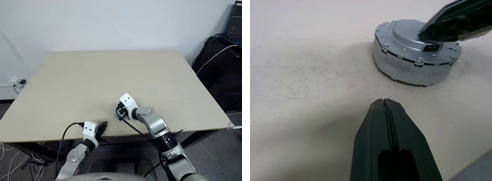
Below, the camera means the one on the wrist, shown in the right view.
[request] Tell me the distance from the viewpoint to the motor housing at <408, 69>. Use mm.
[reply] 140 millimeters
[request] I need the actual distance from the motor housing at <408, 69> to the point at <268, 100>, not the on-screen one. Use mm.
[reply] 128 millimeters
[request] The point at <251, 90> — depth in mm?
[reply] 132 millimeters
